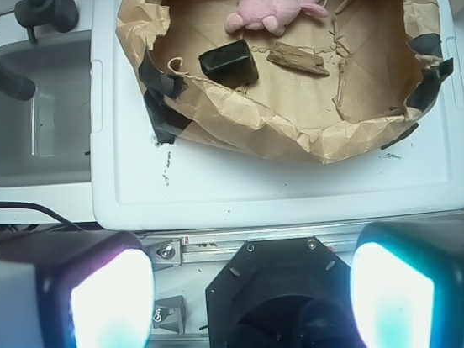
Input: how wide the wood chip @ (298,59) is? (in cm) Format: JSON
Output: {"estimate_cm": 2.5}
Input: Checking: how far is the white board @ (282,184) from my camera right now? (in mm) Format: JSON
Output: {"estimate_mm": 292}
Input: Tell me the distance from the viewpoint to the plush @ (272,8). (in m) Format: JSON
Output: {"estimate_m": 0.271}
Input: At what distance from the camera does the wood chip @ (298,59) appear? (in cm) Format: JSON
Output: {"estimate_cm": 30.0}
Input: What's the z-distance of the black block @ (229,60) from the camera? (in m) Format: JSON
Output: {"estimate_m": 0.255}
